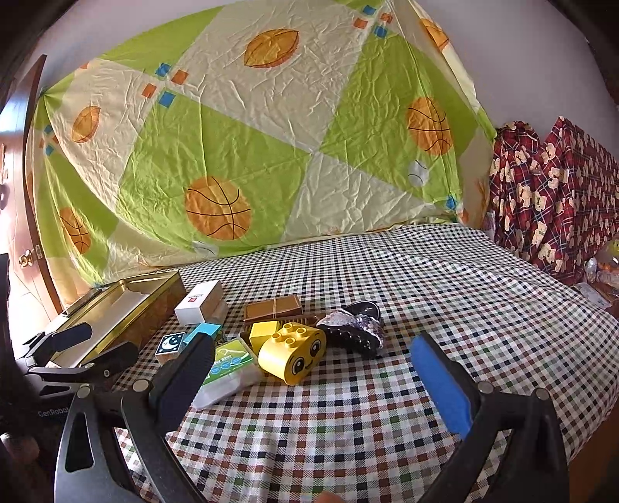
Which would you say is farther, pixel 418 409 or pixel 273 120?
pixel 273 120

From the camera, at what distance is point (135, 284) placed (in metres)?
0.416

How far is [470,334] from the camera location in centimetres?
20.1

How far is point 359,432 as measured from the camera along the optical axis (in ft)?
0.452

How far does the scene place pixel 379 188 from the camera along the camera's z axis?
0.518 metres

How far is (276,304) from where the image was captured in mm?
301

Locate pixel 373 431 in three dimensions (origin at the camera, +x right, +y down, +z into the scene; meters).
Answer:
(0.043, 0.118, 0.136)

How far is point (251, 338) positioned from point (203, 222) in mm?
381

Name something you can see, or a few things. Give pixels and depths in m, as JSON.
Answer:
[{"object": "yellow face block", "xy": [292, 354], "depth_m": 0.183}, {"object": "black hair clip", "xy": [358, 325], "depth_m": 0.215}]

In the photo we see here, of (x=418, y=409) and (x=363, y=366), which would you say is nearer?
(x=418, y=409)

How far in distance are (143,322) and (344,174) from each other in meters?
0.482

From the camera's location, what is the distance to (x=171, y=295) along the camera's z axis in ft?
1.148

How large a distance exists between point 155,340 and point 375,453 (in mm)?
312

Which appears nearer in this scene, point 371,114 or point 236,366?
point 236,366

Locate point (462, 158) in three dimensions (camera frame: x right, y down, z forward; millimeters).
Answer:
(409, -294, 504)

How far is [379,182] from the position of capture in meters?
0.514

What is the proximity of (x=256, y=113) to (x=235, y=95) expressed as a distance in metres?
0.070

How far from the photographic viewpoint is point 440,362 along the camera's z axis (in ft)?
0.262
